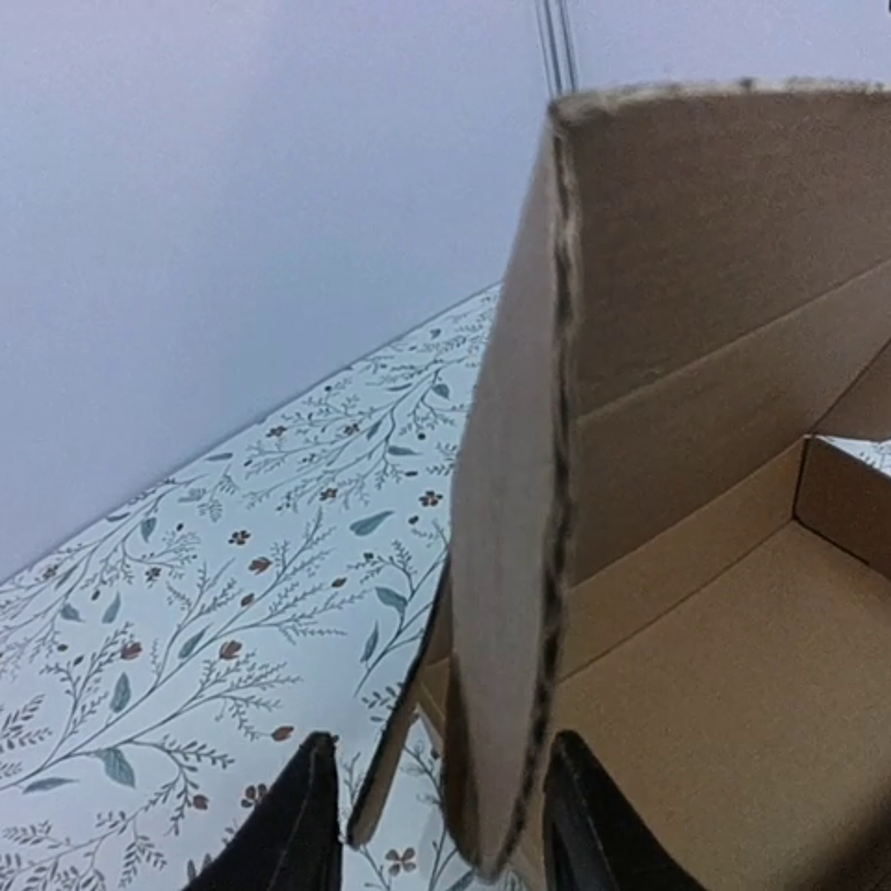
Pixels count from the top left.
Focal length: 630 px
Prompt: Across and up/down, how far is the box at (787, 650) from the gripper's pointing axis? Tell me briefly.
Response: Go 175 millimetres to the right and 129 millimetres down.

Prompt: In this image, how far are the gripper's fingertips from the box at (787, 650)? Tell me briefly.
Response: My estimate: 261 millimetres.

